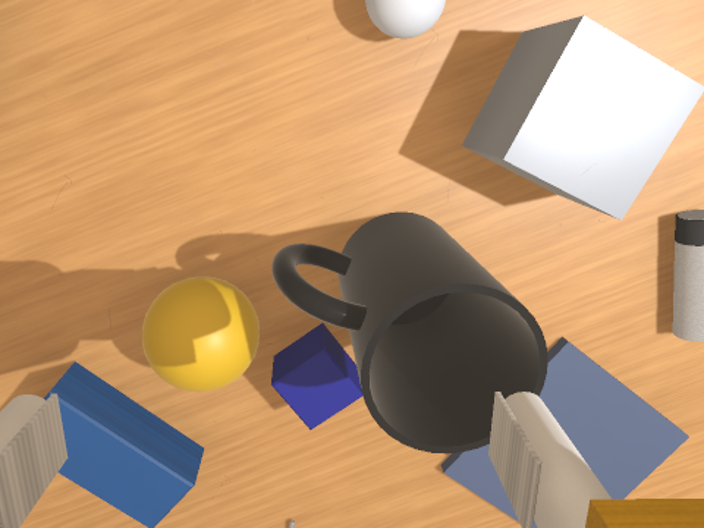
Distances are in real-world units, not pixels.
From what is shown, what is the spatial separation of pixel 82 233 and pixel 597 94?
24.9 centimetres

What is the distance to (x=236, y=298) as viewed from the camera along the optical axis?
260 mm

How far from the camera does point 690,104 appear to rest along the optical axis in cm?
22.6

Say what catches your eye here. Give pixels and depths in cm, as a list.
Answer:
- battery (697,275): 29.6 cm
- ball (200,333): 24.2 cm
- block (122,449): 27.8 cm
- mug (433,339): 28.0 cm
- cube (316,377): 27.6 cm
- tile (591,423): 33.2 cm

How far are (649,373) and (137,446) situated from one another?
0.30 m

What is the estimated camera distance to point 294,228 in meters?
0.29

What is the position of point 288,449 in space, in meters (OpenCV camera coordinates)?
(-0.039, 0.112, 0.327)

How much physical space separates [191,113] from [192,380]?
12.8cm

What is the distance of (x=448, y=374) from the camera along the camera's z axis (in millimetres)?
247

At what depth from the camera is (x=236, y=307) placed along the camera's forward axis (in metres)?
0.26

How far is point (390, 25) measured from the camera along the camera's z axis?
23.7 centimetres

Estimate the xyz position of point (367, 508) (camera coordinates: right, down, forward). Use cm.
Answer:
(0.9, 15.4, 34.6)

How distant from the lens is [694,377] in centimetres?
33.8

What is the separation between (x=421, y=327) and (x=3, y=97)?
0.775 ft

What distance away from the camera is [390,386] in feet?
0.76
